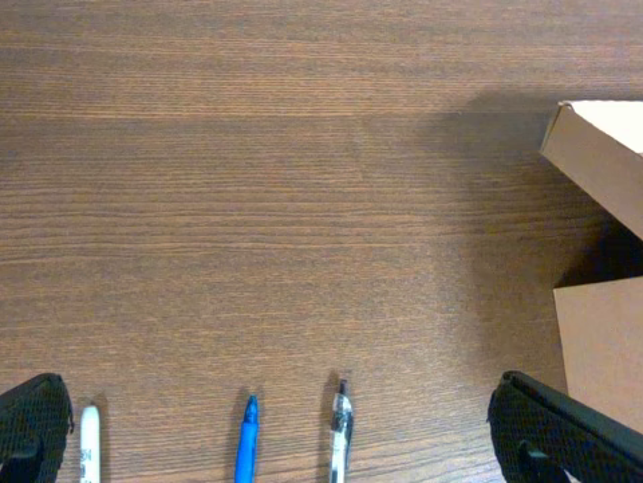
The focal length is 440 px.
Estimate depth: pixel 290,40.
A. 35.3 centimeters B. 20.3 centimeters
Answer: A
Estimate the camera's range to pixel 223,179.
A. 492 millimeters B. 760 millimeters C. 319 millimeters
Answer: C
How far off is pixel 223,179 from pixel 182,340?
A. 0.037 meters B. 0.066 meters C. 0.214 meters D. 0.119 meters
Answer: D
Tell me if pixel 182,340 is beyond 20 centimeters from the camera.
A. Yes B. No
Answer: A
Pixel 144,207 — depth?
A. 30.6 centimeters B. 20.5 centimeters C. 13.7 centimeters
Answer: A
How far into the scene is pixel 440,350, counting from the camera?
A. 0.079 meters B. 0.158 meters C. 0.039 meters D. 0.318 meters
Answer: D
